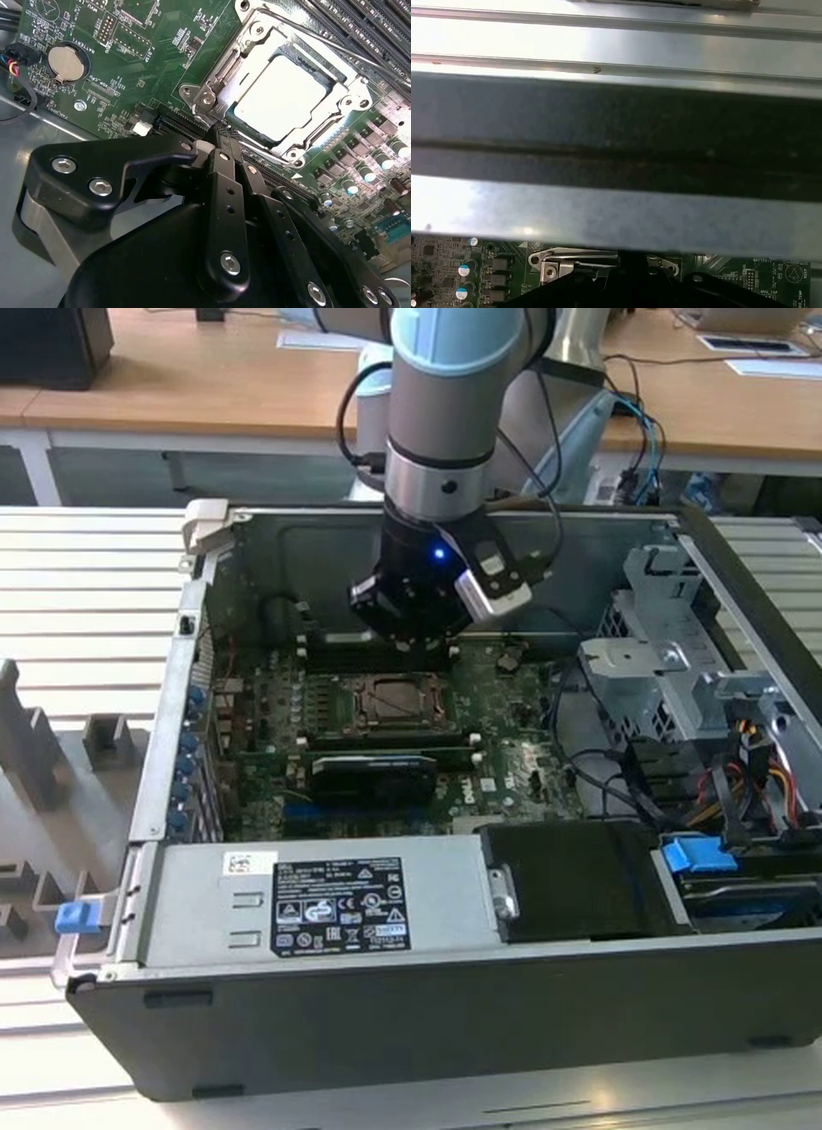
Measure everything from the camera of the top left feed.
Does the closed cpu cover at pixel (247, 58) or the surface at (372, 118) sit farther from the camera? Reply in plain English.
Depth comparison of the closed cpu cover at pixel (247, 58) and the surface at (372, 118): the farther is the surface at (372, 118).
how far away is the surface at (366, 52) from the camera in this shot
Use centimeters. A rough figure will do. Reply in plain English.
Relative to the camera, the surface at (366, 52) sits at a depth of 14 cm.
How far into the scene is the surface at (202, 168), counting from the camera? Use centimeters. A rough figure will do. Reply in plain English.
Measured from the camera, the surface at (202, 168) is 11 cm away.
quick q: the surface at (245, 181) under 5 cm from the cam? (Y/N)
N
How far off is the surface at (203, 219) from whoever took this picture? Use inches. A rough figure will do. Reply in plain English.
The surface at (203, 219) is at a depth of 3 in.
